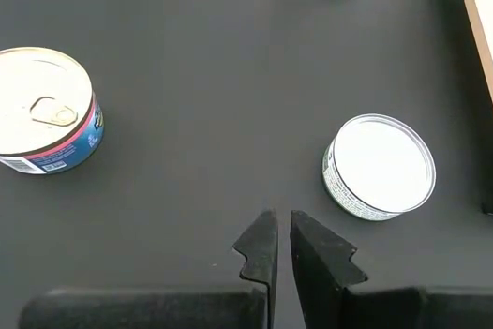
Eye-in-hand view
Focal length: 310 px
Is my end effector aligned on the white-lidded tin at column 380, row 167 inside 0.05 m?
[A] Yes
[B] No
Answer: [B]
Move the jaws to point at the pull-tab tin at column 25, row 108: how far each way?
[A] 0.16 m to the right / 0.02 m down
[B] 0.16 m to the right / 0.02 m up
[C] 0.16 m to the left / 0.02 m up
[D] 0.16 m to the left / 0.02 m down
Answer: [C]
How far forward of the tool tip is the pull-tab tin at column 25, row 108, along the tool axis?
[A] 0.06 m
[B] 0.11 m
Answer: [B]
